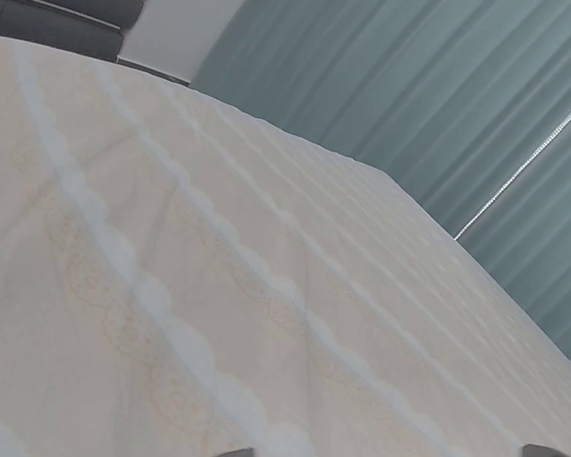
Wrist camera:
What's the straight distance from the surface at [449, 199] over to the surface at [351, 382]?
129.6 centimeters
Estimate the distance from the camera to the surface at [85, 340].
10.4 centimeters
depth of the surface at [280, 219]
27.4 centimeters
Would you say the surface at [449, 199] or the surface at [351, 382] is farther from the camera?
The surface at [449, 199]
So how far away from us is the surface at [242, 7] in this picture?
189.9 centimeters
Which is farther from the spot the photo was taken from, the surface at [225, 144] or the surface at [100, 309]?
The surface at [225, 144]
